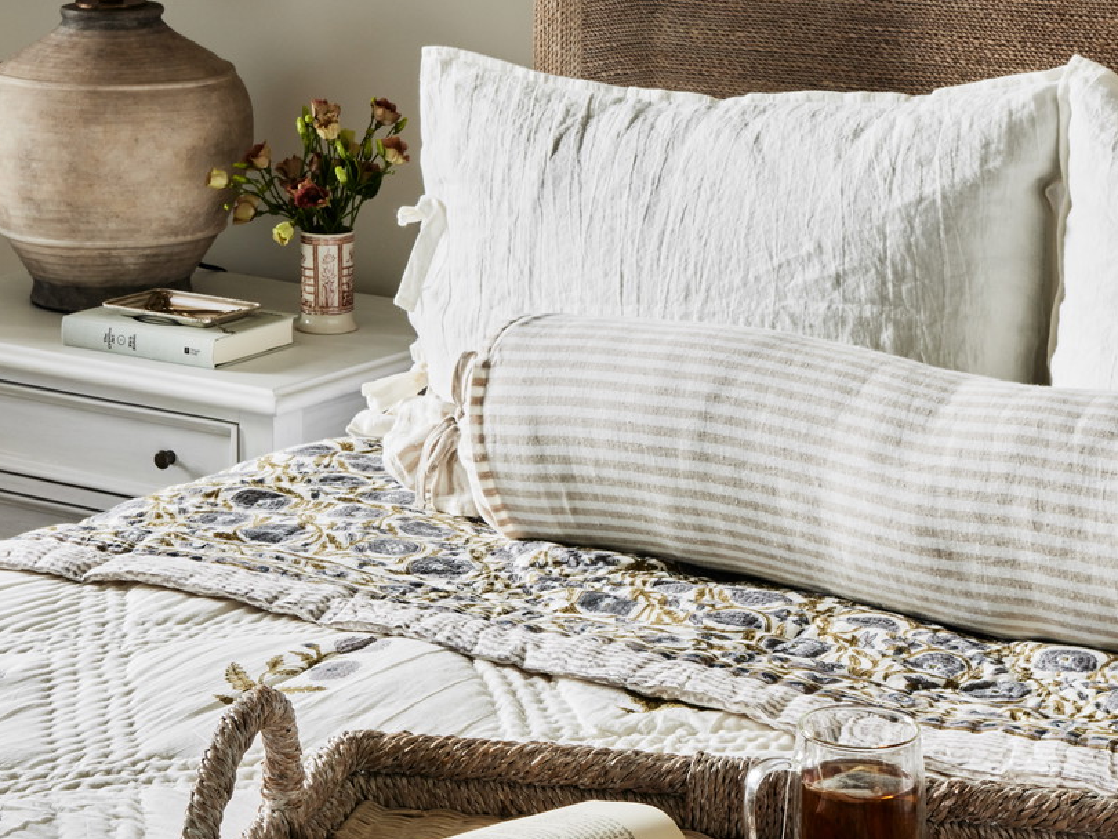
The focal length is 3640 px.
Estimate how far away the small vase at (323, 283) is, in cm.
396.0
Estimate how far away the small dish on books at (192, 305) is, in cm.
388.6
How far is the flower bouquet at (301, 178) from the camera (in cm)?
395.1
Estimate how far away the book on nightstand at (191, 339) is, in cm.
384.4
